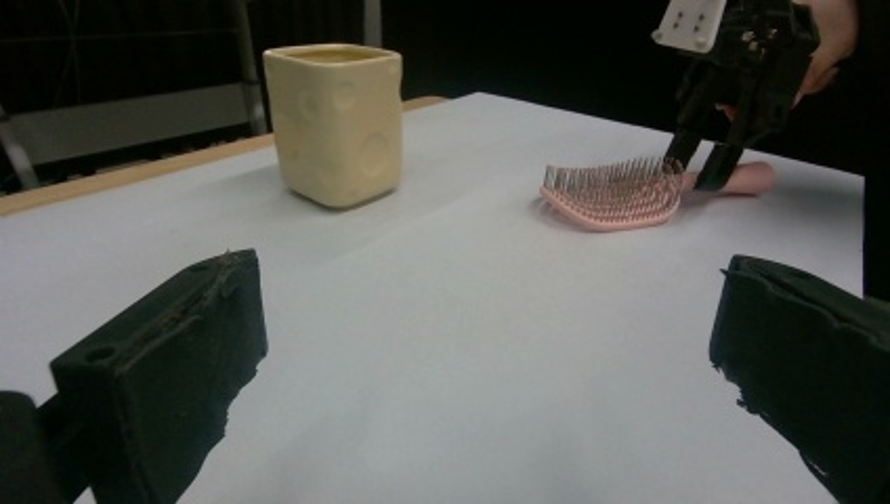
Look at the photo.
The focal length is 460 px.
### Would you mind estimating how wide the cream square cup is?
0.098 metres

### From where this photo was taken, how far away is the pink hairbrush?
0.369 metres

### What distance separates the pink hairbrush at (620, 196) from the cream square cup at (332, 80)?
0.237 metres

